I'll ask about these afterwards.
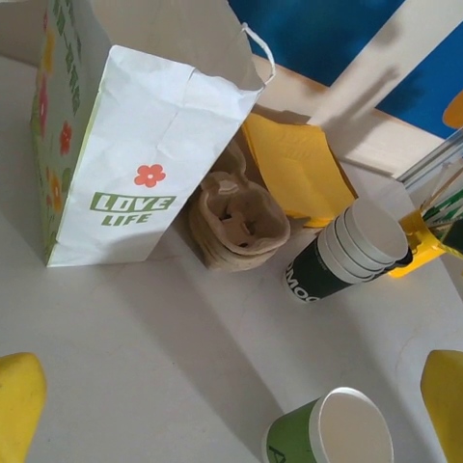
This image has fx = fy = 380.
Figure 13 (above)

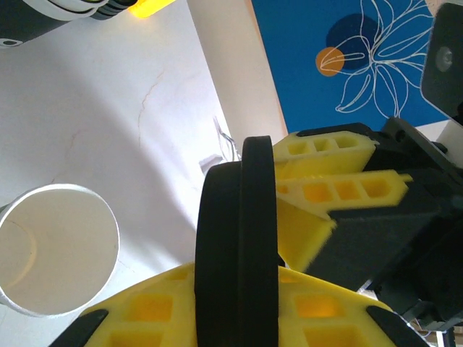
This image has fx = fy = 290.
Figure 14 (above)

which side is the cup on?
left

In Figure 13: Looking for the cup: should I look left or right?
right

